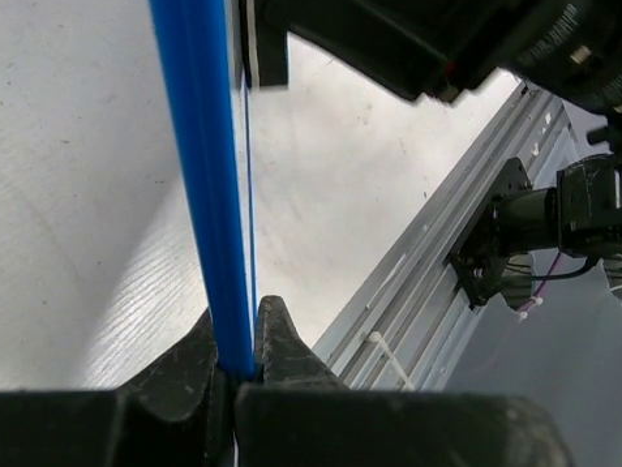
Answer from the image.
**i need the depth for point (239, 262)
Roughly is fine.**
Estimated at 7 cm.

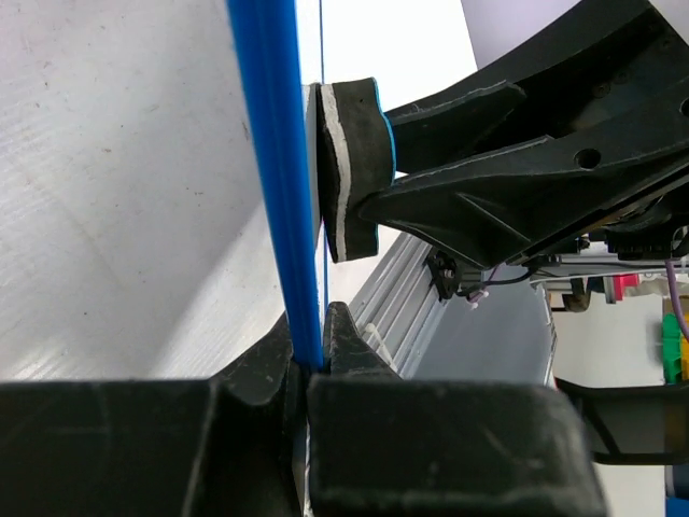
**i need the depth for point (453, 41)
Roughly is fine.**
Estimated at 58 cm.

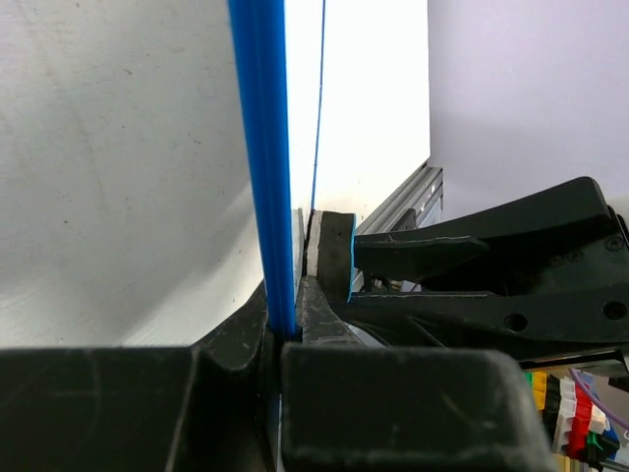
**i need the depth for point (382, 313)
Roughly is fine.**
Estimated at 17 cm.

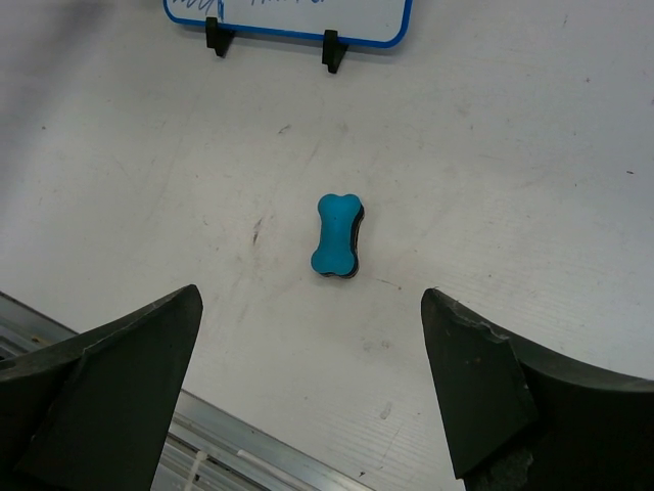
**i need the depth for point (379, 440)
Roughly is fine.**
Estimated at 31 cm.

